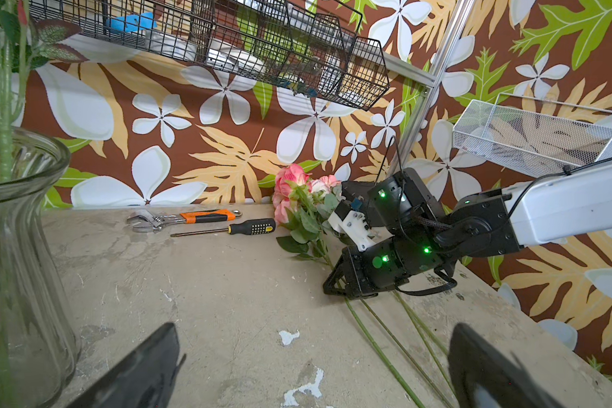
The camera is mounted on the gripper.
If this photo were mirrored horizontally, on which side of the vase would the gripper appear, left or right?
left
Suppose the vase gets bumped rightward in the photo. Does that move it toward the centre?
yes
